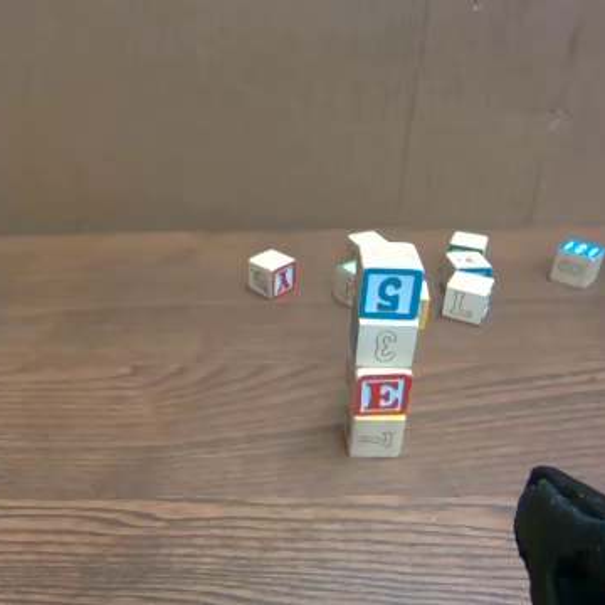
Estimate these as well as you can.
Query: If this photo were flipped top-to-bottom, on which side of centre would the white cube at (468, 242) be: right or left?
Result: right
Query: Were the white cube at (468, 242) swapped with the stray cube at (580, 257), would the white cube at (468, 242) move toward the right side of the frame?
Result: yes
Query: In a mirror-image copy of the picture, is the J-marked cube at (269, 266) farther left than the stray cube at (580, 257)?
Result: no
